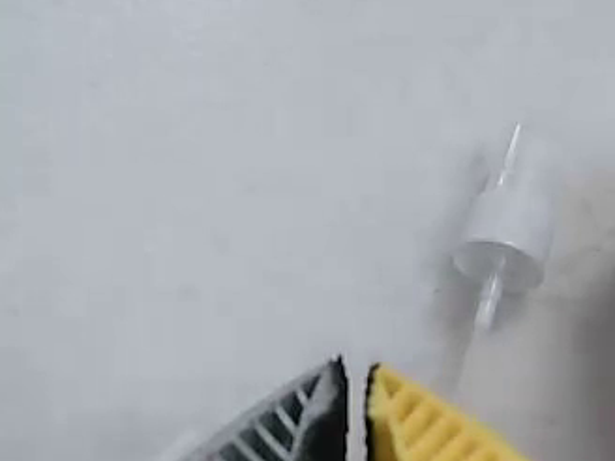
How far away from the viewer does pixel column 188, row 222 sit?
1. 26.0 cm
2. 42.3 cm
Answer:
1. 26.0 cm
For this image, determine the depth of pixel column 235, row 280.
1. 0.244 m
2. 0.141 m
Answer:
1. 0.244 m
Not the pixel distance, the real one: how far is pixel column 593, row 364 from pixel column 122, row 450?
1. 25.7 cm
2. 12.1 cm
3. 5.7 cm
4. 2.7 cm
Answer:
2. 12.1 cm
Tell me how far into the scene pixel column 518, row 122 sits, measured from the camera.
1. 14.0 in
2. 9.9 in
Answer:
2. 9.9 in
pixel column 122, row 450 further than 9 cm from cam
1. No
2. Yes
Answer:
2. Yes
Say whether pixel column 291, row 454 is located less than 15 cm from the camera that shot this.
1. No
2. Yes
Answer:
2. Yes
